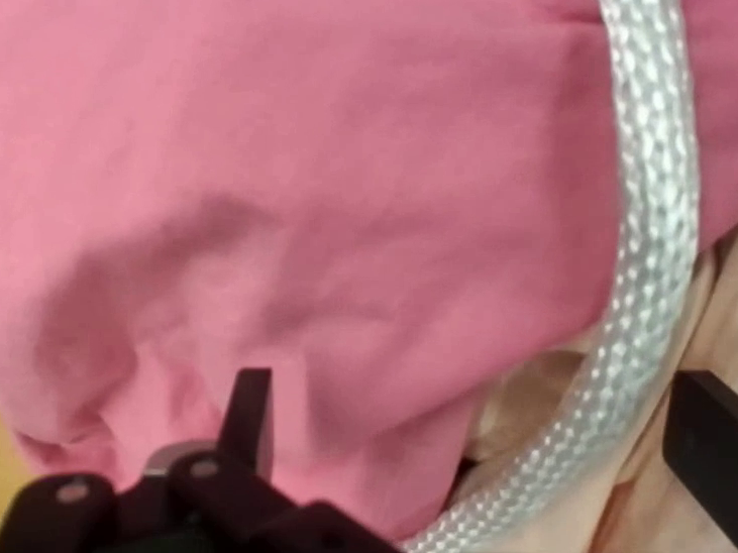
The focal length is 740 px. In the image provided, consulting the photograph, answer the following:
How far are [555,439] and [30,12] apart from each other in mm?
153

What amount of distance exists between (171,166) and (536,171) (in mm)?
73

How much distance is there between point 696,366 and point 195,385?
0.389 feet

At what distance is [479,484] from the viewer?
19.2 centimetres

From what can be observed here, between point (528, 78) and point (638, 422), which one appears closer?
point (528, 78)

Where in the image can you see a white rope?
[654, 249]

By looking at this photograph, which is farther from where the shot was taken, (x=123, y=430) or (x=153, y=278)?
(x=123, y=430)

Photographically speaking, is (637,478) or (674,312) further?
(637,478)

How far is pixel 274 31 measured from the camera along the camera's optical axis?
145 millimetres

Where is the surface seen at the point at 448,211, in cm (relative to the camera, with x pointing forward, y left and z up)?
(14.9, -1.6, 1.3)

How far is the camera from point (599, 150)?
0.480ft

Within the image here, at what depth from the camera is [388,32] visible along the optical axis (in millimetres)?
145

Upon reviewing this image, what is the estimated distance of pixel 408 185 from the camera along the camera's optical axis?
0.483ft

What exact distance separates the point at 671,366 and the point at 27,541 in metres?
0.132

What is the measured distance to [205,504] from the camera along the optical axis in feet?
0.342

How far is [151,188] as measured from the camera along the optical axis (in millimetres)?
152

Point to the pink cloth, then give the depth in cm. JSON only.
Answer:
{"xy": [311, 147], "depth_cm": 14.6}

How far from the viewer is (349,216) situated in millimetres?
149

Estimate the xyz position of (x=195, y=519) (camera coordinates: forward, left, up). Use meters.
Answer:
(0.106, 0.025, -0.036)
